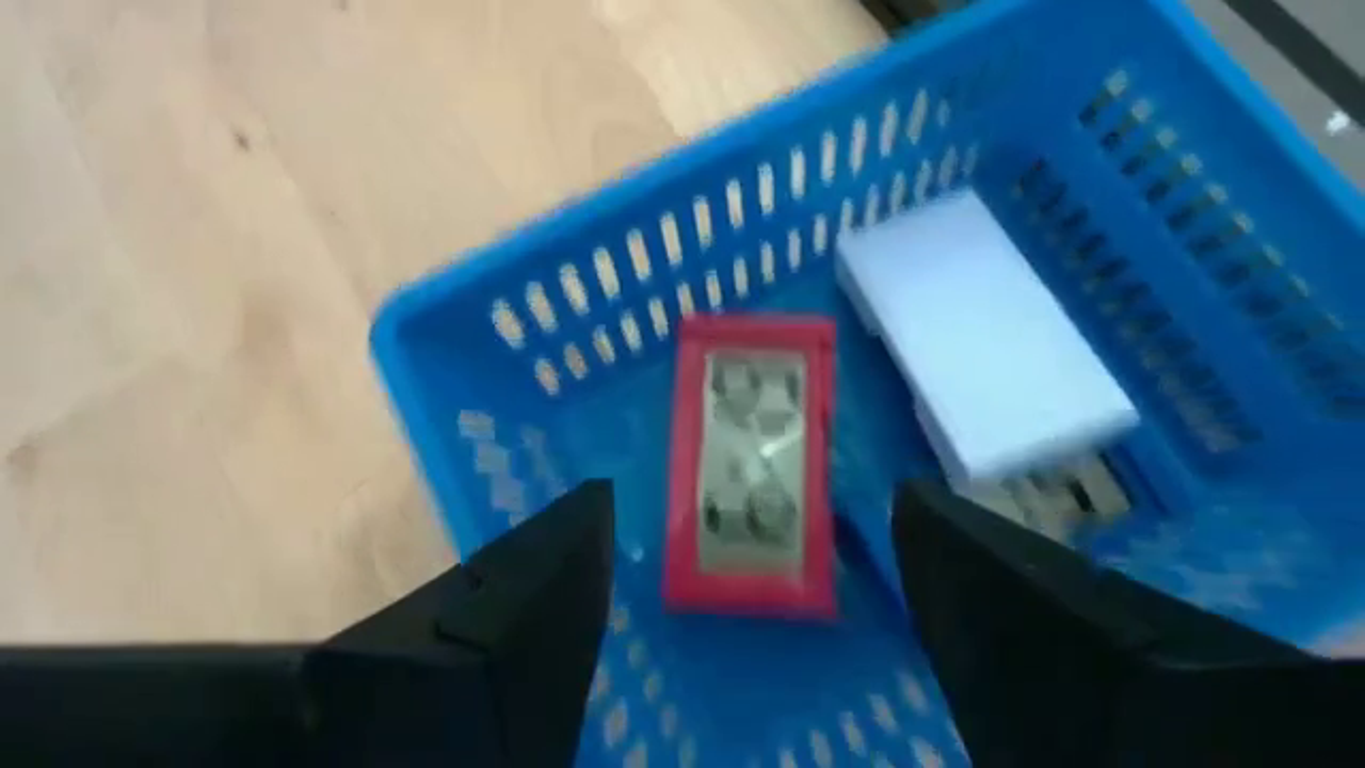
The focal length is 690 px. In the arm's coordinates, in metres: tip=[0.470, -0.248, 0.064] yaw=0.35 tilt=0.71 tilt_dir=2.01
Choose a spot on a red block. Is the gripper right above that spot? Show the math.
Red block: pixel (749, 461)
Going straight down, the gripper lands at: (750, 525)
Error right in the picture ≈ 0.000 m
Error up in the picture ≈ 0.012 m
Picture right, in the arm's axes = (cos(yaw), sin(yaw)) = (cos(0.35), sin(0.35)) = (0.939, 0.343)
Picture up, in the arm's axes = (-sin(yaw), cos(yaw)) = (-0.343, 0.939)
Move = error right · picture right + error up · picture up = 0.000 · (0.939, 0.343) + 0.012 · (-0.343, 0.939) = (-0.004, 0.011) m
Goal = tip + move = (0.470, -0.248) + (-0.004, 0.011) = (0.466, -0.237) m
Distance to move = √((-0.004)² + 0.011²) = 0.012 m
Lined up (within 0.02 m)? 0.012 < 0.02, so yes
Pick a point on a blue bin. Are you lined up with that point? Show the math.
Blue bin: pixel (534, 342)
Going straight down, the gripper lands at: (750, 525)
Error right in the picture ≈ -0.041 m
Error up in the picture ≈ 0.033 m
Picture right, in the arm's axes = (cos(yaw), sin(yaw)) = (cos(0.35), sin(0.35)) = (0.939, 0.343)
Picture up, in the arm's axes = (-sin(yaw), cos(yaw)) = (-0.343, 0.939)
Move = error right · picture right + error up · picture up = -0.041 · (0.939, 0.343) + 0.033 · (-0.343, 0.939) = (-0.050, 0.017) m
Goal = tip + move = (0.470, -0.248) + (-0.050, 0.017) = (0.420, -0.231) m
Distance to move = √((-0.050)² + 0.017²) = 0.053 m
Lined up (within 0.02 m)? 0.053 ≥ 0.02, so no
